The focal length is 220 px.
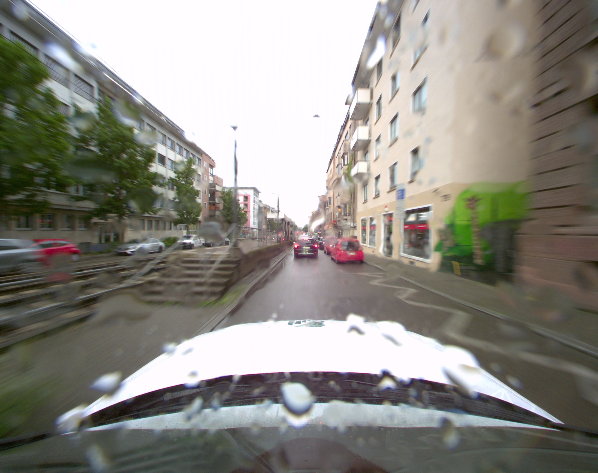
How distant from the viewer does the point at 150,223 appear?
102ft

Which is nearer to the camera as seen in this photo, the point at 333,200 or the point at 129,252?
the point at 129,252

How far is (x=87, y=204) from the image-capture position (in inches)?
842

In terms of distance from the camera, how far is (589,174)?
4.64 meters

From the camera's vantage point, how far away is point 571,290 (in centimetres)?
457

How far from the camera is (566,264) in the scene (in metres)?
4.67

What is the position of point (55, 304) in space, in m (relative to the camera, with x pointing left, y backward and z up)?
(5.84, -5.27, -1.62)

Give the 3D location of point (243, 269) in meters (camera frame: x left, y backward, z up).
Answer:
(2.00, -7.51, -1.13)

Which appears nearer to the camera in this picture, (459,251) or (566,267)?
(566,267)

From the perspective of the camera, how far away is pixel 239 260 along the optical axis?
6.90 meters

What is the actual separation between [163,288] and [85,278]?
529 centimetres

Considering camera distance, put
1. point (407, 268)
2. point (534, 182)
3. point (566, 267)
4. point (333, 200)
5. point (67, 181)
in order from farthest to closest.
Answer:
point (333, 200), point (67, 181), point (407, 268), point (534, 182), point (566, 267)

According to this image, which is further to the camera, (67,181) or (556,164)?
(67,181)

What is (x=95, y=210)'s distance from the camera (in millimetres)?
18934

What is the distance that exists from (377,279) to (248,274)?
4.79m

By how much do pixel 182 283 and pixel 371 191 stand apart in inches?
657

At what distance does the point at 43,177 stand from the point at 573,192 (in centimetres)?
2362

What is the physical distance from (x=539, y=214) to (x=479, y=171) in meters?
4.02

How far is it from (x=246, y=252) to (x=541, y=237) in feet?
26.2

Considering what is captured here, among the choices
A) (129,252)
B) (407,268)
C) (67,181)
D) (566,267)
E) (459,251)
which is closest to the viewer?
(566,267)

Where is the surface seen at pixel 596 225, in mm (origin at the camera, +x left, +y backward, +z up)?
(-5644, -4300, 187)

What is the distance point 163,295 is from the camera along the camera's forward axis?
5265mm

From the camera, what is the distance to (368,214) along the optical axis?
19488 millimetres
